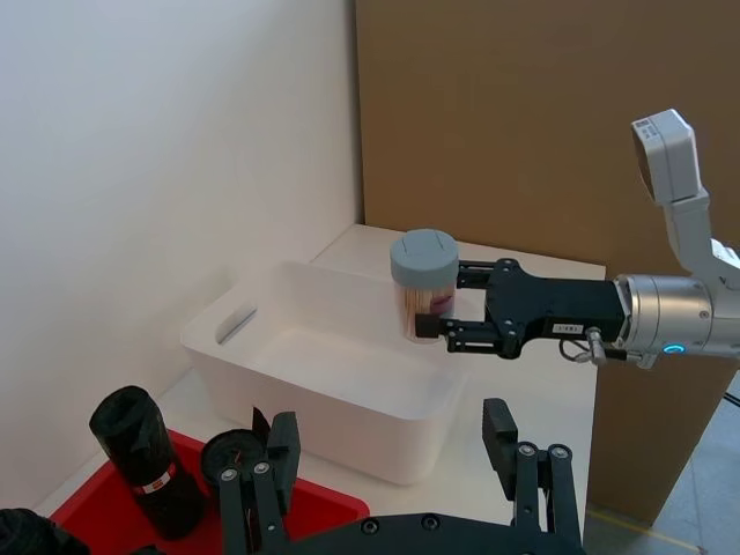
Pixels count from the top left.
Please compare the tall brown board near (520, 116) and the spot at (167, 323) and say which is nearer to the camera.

The spot at (167, 323).

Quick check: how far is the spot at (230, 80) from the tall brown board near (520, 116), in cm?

About 44.4cm.

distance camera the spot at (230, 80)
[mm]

About 579mm.

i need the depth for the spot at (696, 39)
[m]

About 0.594m.

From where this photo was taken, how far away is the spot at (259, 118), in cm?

About 64.3cm.

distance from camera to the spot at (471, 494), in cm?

About 43.8cm.

